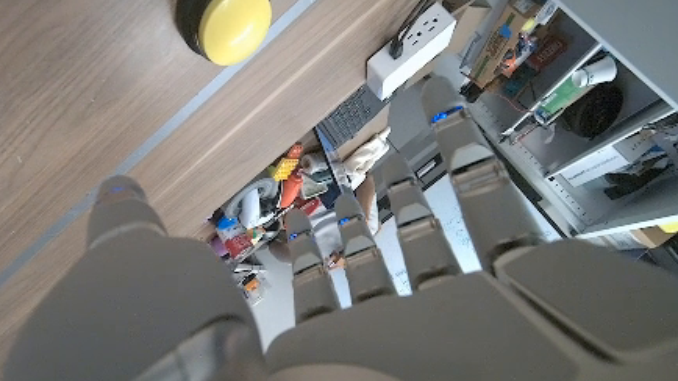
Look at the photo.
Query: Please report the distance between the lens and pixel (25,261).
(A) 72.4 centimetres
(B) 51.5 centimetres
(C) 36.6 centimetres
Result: (C) 36.6 centimetres
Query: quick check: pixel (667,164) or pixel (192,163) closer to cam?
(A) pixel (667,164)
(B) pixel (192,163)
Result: (B) pixel (192,163)
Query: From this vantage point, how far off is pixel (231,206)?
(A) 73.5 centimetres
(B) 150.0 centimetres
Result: (A) 73.5 centimetres
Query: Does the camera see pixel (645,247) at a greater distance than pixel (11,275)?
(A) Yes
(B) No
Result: (A) Yes
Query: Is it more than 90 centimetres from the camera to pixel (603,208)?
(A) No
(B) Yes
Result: (B) Yes
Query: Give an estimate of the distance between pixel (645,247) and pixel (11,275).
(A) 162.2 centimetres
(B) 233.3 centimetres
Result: (B) 233.3 centimetres
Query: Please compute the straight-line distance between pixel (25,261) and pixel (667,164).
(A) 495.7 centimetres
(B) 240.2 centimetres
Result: (B) 240.2 centimetres
